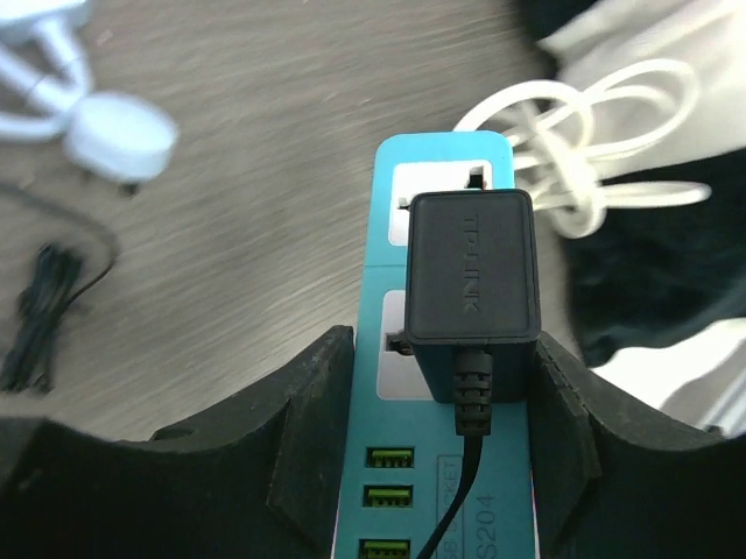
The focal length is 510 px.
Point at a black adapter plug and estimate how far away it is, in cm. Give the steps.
Position in the image: (473, 285)
Opposite edges: (406, 296), (539, 296)
Apparent size = 539 - 406 = 133 px
Physical size ~ 2.6 cm
Distance = focal length * physical size / apparent size = 510 * 2.6 / 133 = 10.0 cm
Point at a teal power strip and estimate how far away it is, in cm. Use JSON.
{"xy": [401, 476], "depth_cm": 13.0}
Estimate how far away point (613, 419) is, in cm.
8.2
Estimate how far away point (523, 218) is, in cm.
10.5
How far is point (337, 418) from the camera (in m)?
0.125
